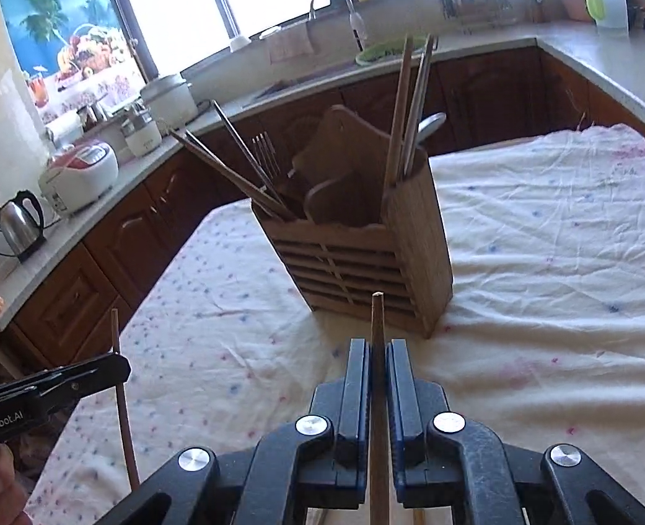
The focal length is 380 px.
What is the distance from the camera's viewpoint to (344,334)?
35.8 cm

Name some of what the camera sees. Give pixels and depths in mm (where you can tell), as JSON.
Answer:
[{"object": "holder", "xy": [365, 260], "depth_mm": 292}, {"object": "kettle", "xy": [21, 216]}, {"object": "fork", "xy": [266, 164], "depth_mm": 344}]

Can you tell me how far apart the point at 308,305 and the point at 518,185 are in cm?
29.6

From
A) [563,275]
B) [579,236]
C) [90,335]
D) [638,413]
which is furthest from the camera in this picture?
[90,335]

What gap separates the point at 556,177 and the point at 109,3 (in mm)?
2681

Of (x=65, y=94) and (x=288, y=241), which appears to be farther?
(x=65, y=94)

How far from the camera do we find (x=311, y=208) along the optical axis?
0.962ft

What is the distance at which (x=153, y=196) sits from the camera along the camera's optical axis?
1.364 metres

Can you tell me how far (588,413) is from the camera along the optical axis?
19.7 cm

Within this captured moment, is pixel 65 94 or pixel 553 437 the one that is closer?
pixel 553 437

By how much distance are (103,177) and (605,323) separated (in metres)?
1.485

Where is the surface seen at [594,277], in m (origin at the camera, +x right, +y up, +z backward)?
(0.242, -0.015, -0.279)

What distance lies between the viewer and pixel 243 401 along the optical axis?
33.8 centimetres

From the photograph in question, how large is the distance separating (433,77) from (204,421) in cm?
122.1

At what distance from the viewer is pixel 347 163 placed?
31.8 cm

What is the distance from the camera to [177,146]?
1481 millimetres

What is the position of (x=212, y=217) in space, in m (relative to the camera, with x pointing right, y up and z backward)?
(-0.220, 0.087, -0.732)

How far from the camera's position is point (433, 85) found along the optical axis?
116.5cm
